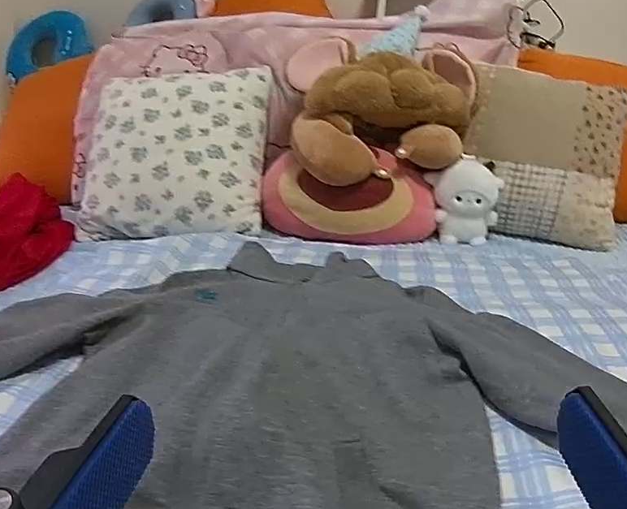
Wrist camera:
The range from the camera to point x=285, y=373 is 45.1 cm.
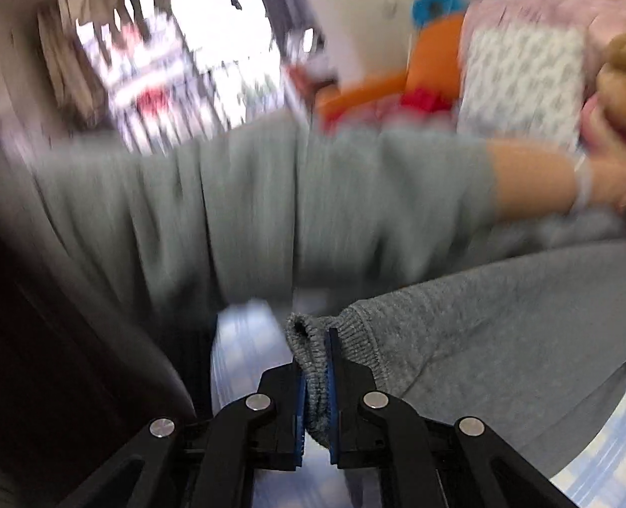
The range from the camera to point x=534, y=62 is 54.0 cm.
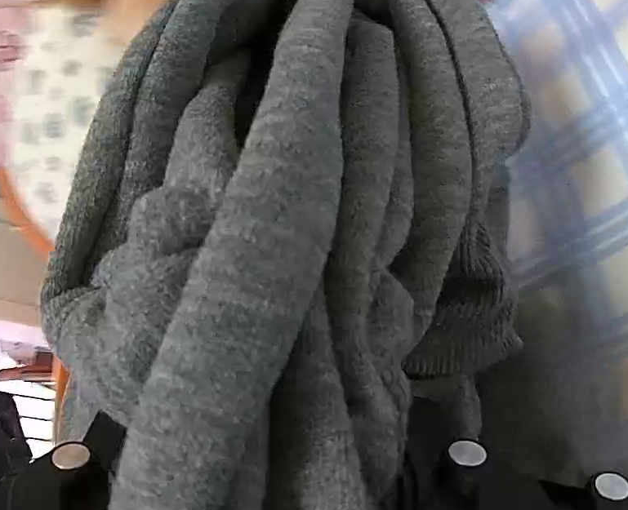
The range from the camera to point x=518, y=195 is 24.8 cm.
